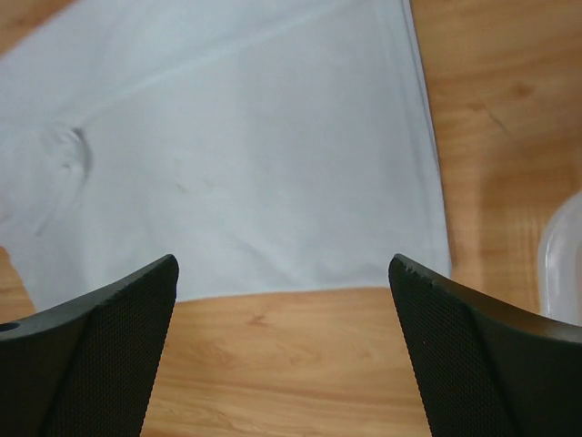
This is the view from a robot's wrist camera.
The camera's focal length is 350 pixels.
* **the white cloth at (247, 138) depth value:** 0.32 metres
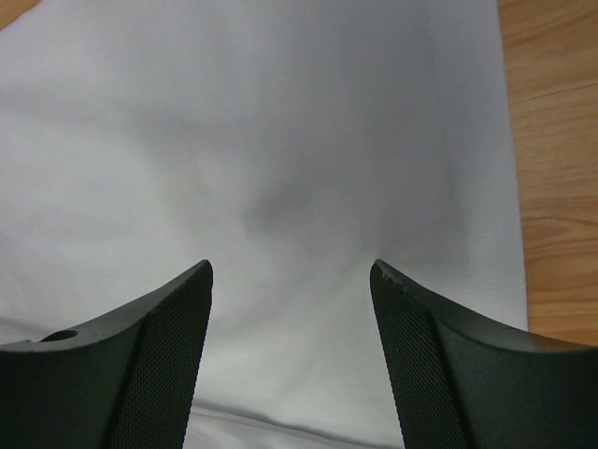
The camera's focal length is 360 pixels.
* **the white cloth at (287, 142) depth value:** 0.14 metres
